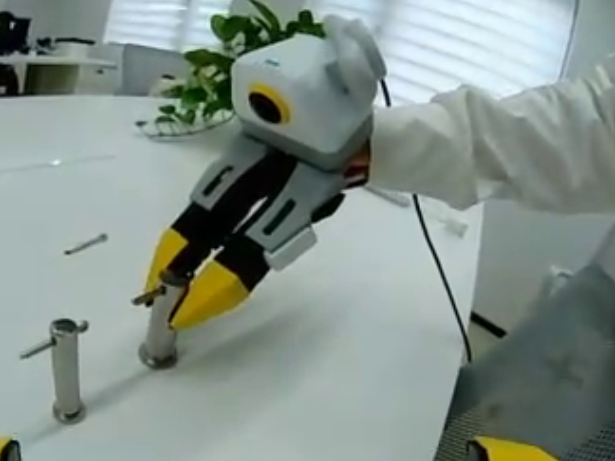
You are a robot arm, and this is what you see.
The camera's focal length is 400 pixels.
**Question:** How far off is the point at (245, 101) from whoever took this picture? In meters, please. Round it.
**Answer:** Around 0.22 m.

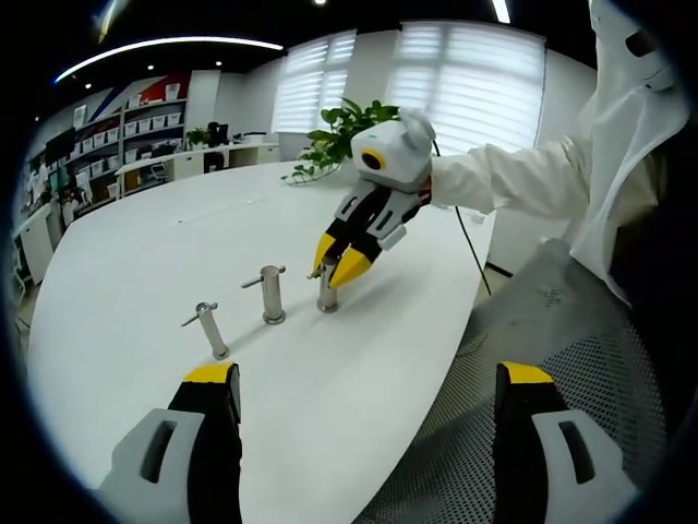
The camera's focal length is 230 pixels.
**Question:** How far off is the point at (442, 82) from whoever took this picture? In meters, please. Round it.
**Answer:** Around 1.77 m.

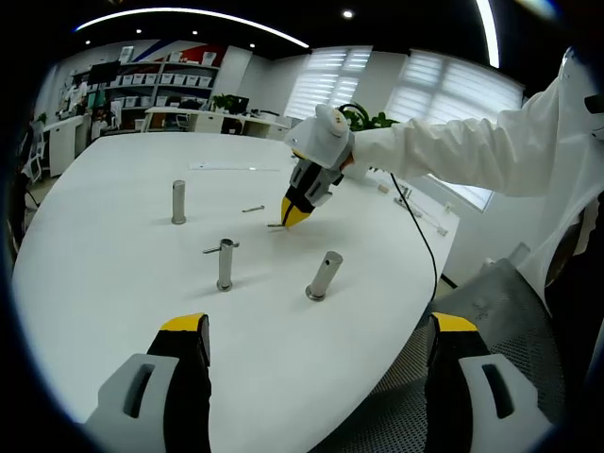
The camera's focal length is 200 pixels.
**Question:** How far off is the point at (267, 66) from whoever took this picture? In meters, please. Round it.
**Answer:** Around 4.05 m.

